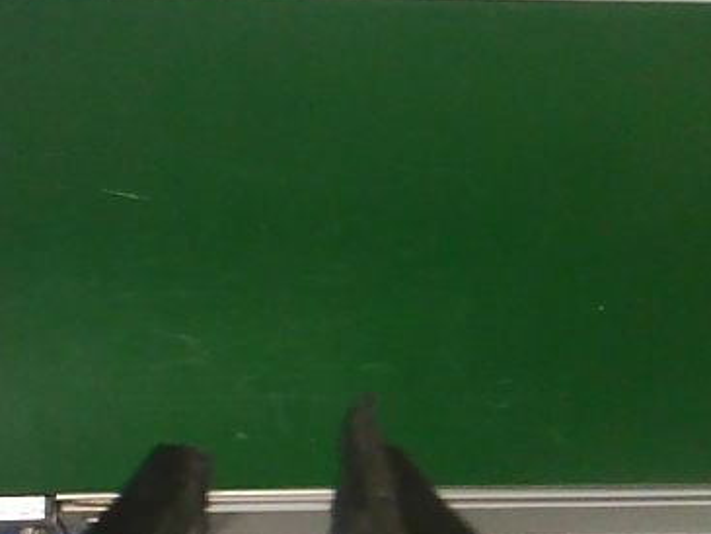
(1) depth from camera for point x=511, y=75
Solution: 28.7 centimeters.
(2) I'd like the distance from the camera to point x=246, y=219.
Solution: 25.5 centimeters.
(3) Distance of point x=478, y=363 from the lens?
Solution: 24.7 centimeters.
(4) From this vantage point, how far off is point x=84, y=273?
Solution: 24.2 centimeters.
